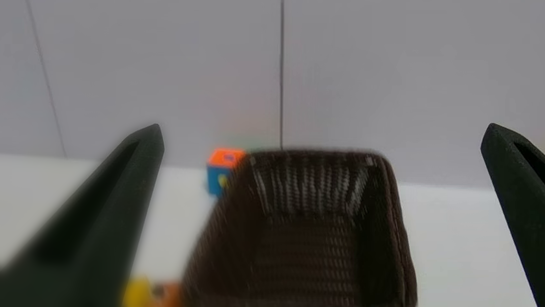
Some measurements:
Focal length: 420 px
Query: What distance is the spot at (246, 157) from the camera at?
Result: approx. 57.9 cm
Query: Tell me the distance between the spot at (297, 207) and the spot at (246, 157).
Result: approx. 10.4 cm
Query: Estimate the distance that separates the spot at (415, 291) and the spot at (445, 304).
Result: approx. 16.0 cm
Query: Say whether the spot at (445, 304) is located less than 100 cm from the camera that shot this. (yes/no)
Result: yes
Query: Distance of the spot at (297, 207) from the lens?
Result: approx. 60.5 cm
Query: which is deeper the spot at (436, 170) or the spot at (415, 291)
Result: the spot at (436, 170)
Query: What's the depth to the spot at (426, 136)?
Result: approx. 66.2 cm
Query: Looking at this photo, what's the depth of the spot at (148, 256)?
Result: approx. 55.1 cm
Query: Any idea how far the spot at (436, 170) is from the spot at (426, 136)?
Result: approx. 6.6 cm
